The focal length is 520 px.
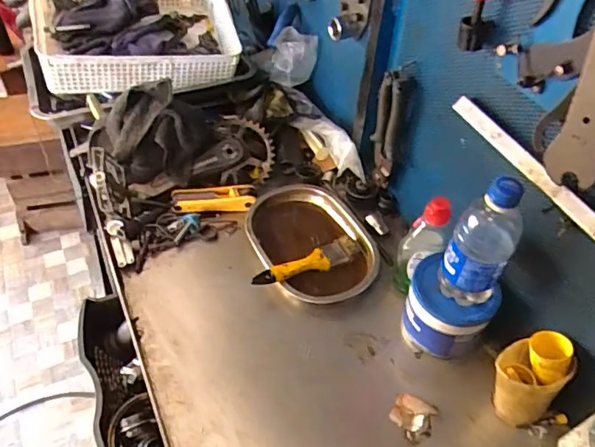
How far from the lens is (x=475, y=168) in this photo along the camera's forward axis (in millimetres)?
672

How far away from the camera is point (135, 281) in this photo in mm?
715

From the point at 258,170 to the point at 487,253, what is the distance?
425mm

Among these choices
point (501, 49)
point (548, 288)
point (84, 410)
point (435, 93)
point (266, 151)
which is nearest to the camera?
point (501, 49)

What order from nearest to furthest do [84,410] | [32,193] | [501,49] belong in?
[501,49], [84,410], [32,193]

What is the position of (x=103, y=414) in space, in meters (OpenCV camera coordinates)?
(-0.254, 0.250, 0.675)

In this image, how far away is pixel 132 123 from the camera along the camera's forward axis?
2.609 feet

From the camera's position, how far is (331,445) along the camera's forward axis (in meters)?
0.570

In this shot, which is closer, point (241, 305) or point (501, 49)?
point (501, 49)

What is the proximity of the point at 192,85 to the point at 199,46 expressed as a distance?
10.2 cm

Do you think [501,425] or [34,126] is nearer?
[501,425]

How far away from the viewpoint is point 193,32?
0.980 meters

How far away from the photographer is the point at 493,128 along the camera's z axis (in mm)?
545

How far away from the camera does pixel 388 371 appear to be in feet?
2.104

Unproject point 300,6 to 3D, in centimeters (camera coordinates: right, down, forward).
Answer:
(0.4, -37.5, 89.2)

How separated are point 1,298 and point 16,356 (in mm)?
214

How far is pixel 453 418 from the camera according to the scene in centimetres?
59.8

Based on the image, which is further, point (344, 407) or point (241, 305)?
point (241, 305)

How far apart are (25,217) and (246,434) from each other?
1.548 metres

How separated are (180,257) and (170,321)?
4.18 inches

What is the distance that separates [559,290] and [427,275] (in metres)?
0.144

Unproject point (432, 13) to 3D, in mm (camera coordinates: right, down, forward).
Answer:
(163, -252, 622)

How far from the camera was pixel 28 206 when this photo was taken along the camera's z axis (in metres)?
1.789
